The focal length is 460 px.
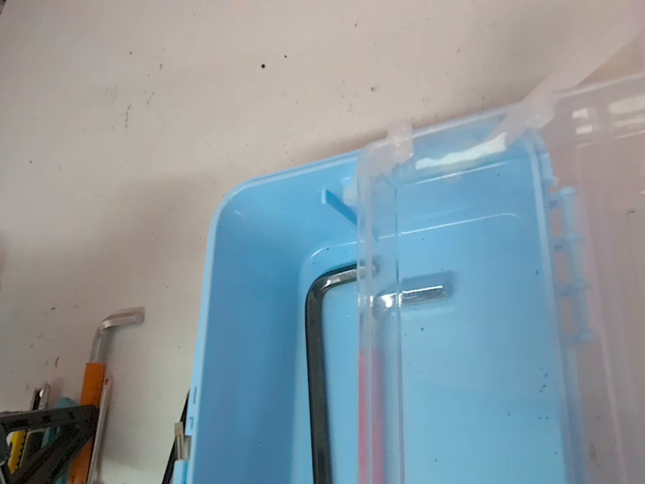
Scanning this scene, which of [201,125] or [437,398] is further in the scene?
[201,125]

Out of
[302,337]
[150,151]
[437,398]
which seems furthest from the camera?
[150,151]

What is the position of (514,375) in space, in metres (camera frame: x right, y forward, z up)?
(0.089, 0.198, -0.058)

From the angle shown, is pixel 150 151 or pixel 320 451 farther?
pixel 150 151

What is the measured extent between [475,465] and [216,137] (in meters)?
0.283

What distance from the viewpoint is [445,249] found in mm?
236

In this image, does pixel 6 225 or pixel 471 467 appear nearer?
pixel 471 467

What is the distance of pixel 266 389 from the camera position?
237 millimetres

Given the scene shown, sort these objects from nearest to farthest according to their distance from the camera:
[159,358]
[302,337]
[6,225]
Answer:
[302,337] < [159,358] < [6,225]

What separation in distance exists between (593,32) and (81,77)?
1.536 ft

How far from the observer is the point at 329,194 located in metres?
0.220

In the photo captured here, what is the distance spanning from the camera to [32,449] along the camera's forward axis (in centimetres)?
31.6

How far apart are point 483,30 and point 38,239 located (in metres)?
0.407

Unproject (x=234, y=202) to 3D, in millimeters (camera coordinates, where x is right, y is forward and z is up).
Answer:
(-41, 230, 17)

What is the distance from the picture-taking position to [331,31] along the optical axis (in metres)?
0.339

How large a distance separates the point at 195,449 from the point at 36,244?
1.091 feet

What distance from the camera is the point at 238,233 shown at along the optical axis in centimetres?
23.7

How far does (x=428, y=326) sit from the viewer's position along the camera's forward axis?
22.8 cm

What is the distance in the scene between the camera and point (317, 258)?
0.272 metres

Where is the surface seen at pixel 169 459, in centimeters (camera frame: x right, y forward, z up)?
(-9.2, 28.8, -12.6)

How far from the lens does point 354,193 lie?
0.207 metres

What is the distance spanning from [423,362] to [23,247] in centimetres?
39.9

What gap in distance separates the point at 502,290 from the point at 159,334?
23.6 centimetres
